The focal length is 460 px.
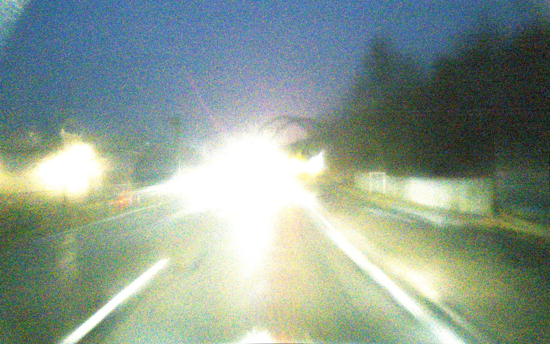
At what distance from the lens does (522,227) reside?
10178 millimetres

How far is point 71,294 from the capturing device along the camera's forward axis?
610 centimetres

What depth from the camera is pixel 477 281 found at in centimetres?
597

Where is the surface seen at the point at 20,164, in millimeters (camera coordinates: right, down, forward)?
(-43021, -736, 76826)

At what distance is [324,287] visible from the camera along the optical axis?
20.1 ft

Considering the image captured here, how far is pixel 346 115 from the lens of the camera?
3370 cm

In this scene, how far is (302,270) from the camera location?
7.30 metres

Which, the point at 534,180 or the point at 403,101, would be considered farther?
the point at 403,101

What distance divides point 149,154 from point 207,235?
1238 inches

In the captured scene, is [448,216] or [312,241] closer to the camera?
[312,241]

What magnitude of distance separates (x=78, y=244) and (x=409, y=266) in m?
7.44

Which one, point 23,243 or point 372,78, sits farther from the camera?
point 372,78

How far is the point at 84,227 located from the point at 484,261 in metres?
11.2

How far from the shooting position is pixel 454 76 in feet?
143

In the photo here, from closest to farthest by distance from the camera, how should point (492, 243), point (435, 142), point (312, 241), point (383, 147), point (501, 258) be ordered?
point (501, 258) → point (492, 243) → point (312, 241) → point (383, 147) → point (435, 142)

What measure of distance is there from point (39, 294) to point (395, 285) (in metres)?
4.66

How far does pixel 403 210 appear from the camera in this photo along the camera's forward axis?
16.4m

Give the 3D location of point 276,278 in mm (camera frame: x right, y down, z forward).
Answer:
(-47, 1545, 6883)

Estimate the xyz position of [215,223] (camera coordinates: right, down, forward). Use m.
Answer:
(-1.95, 1.57, 14.06)

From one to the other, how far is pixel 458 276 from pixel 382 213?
8587 mm

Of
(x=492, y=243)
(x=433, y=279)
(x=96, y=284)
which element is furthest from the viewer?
(x=492, y=243)

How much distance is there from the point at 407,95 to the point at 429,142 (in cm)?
1888

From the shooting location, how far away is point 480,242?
871 centimetres
